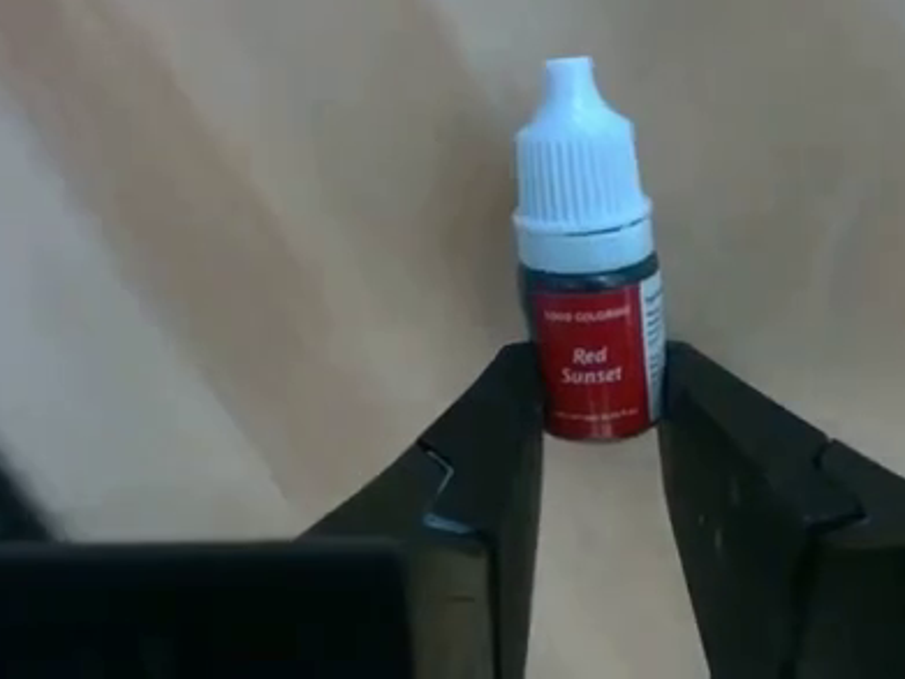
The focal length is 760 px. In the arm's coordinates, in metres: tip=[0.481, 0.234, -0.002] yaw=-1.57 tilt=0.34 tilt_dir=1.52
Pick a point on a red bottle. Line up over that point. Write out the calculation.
Red bottle: pixel (589, 300)
Where the gripper would land: (614, 389)
Error right in the picture ≈ 0.000 m
Error up in the picture ≈ 0.019 m
Picture right, in the arm's axes = (cos(yaw), sin(yaw)) = (cos(-1.57), sin(-1.57)) = (0.001, -1.000)
Picture up, in the arm's axes = (-sin(yaw), cos(yaw)) = (1.000, 0.001)
Move = error right × picture right + error up × picture up = 0.000 × (0.001, -1.000) + 0.019 × (1.000, 0.001) = (0.019, 0.000) m
Goal = tip + move = (0.481, 0.234) + (0.019, 0.000) = (0.500, 0.234) m
Length of the move = √(0.019² + 0.000²) = 0.019 m
Lined up before the move (within 0.02 m)? 0.019 < 0.02, so yes
